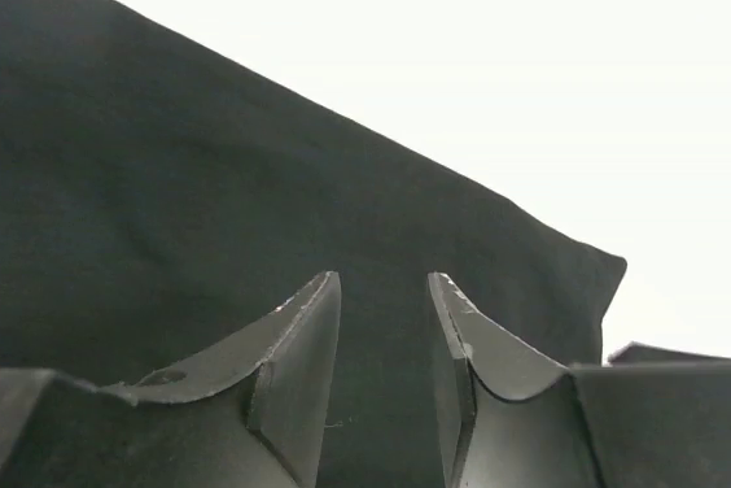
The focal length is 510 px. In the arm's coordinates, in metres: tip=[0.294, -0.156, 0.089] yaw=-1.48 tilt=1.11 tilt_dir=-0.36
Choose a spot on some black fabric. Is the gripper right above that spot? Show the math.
Black fabric: pixel (170, 190)
Going straight down, the gripper lands at: (269, 278)
Offset right in the picture ≈ -0.038 m
Offset up in the picture ≈ 0.033 m
Picture right, in the arm's axes = (cos(yaw), sin(yaw)) = (cos(-1.48), sin(-1.48)) = (0.091, -0.996)
Picture up, in the arm's axes = (-sin(yaw), cos(yaw)) = (0.996, 0.091)
Move = offset right × picture right + offset up × picture up = -0.038 × (0.091, -0.996) + 0.033 × (0.996, 0.091) = (0.029, 0.041) m
New position = tip + move = (0.294, -0.156) + (0.029, 0.041) = (0.323, -0.115) m
Length of the move = √(0.029² + 0.041²) = 0.050 m
Lined up (within 0.02 m)? 0.050 ≥ 0.02, so no
